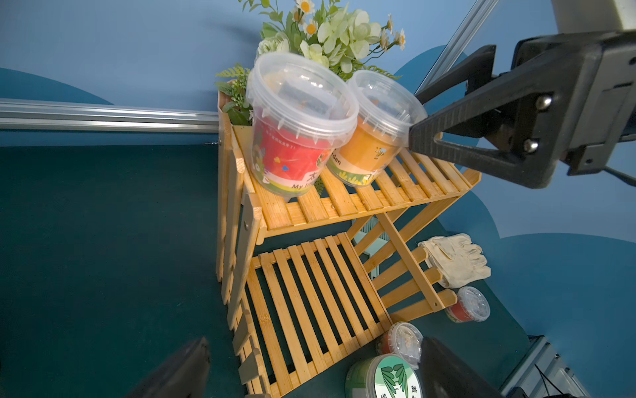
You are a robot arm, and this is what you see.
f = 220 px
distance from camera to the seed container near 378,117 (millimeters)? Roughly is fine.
Estimated at 151 mm.
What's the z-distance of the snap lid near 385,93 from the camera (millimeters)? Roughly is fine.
175 mm from the camera.
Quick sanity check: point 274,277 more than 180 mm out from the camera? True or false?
true
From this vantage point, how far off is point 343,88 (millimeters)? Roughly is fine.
Point 343,88 sits about 148 mm away.
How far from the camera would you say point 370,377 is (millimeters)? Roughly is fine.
Maybe 312 mm.
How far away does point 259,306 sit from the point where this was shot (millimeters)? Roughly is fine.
365 mm from the camera.
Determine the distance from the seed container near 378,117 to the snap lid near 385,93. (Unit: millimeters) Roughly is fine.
They're about 39 mm apart.
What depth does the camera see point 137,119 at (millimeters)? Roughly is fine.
411 mm, roughly.
